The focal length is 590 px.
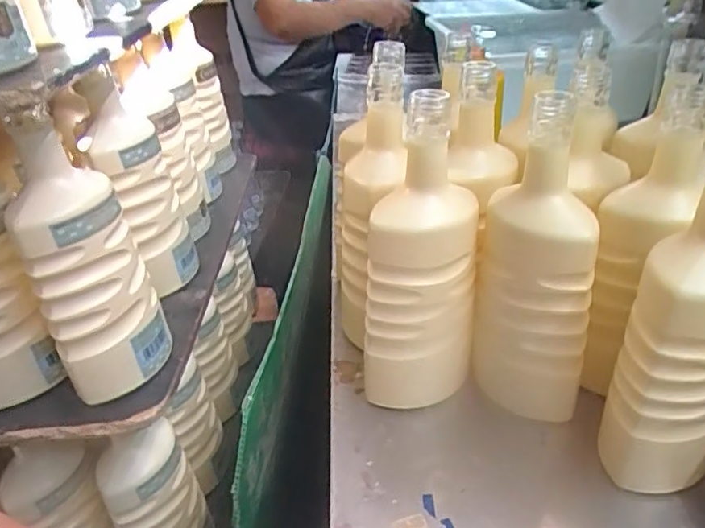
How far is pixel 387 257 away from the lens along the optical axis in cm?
43.0

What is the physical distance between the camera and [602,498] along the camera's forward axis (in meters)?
0.423

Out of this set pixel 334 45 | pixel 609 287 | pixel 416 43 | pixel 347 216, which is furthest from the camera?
pixel 334 45

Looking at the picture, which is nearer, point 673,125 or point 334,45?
point 673,125

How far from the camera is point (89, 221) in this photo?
442 millimetres

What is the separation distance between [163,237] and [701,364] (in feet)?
1.539

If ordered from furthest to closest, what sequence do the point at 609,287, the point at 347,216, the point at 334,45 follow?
the point at 334,45 → the point at 347,216 → the point at 609,287

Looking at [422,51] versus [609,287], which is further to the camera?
[422,51]

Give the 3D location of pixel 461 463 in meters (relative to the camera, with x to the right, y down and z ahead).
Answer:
(0.084, 0.153, 0.452)

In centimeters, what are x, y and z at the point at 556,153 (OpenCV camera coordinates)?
(14.2, -7.7, 40.7)

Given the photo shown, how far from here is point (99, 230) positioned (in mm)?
451

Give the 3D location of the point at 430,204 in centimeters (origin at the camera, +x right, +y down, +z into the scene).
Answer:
(5.5, -4.2, 41.3)

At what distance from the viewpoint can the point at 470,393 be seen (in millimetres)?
502

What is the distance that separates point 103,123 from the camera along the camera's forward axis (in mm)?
538

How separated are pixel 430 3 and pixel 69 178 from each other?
2.303 ft

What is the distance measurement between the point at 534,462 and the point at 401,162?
0.258m

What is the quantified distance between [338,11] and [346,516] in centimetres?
70.4

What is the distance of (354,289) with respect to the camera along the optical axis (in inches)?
21.23

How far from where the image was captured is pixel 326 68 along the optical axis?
49.19 inches

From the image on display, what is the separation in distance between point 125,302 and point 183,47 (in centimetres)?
42.2

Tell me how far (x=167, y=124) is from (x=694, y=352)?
535mm

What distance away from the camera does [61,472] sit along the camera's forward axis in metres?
0.591

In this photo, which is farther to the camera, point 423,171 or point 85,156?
point 85,156
